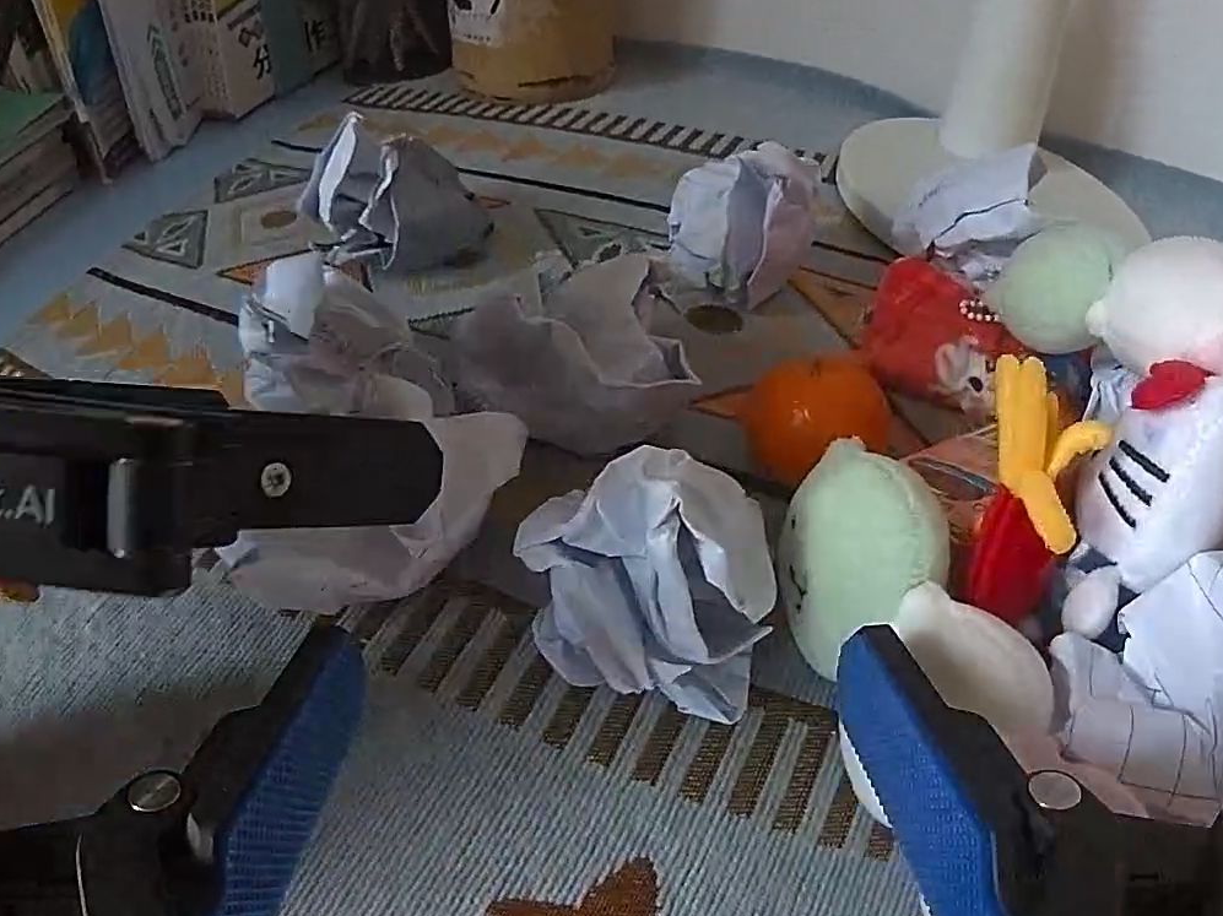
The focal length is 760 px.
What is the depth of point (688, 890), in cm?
13.0
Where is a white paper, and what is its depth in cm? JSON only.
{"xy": [656, 561], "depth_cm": 13.6}
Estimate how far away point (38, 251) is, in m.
0.314
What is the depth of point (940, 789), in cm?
7.4
